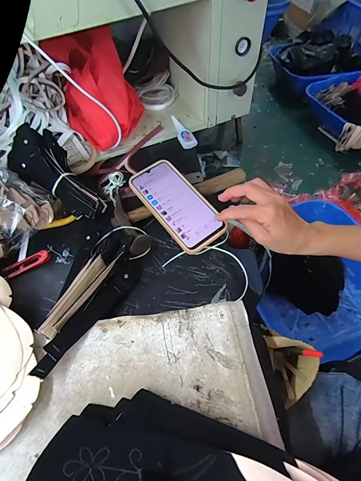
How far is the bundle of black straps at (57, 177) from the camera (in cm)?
41.8
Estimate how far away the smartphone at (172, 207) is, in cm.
41.3
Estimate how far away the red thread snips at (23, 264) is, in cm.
39.1
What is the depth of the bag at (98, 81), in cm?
51.0
